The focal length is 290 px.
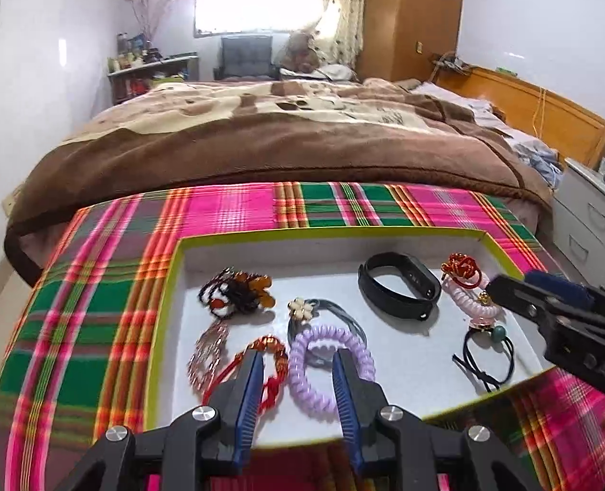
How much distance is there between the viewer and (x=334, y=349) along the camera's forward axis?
17.7 centimetres

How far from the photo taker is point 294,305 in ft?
0.60

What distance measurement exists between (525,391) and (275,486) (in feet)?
0.61

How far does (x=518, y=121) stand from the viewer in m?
1.23

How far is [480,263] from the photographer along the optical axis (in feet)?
0.84

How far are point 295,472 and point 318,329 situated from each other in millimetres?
87

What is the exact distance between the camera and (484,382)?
0.15 meters

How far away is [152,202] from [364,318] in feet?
0.88

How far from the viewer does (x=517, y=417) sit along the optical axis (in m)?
0.14

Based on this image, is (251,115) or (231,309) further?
(251,115)

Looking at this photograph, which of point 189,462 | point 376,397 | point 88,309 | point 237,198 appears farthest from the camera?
point 237,198

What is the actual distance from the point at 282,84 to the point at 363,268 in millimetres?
1324

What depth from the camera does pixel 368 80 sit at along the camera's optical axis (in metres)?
1.49

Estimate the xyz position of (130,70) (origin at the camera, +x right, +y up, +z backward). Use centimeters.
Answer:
(-143.0, 154.2, -185.5)

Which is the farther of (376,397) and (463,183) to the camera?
(463,183)

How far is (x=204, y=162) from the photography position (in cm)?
60.1

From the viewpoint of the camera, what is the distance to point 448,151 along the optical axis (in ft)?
2.46

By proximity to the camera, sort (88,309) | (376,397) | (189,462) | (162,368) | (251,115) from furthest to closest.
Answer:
(251,115)
(88,309)
(162,368)
(376,397)
(189,462)

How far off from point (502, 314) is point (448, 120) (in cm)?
125.9

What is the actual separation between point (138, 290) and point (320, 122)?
742 millimetres

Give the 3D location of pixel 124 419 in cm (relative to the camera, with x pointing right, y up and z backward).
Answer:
(-10.5, -9.8, -12.6)

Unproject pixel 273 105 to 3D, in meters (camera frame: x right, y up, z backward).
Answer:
(-0.095, 0.465, -0.892)
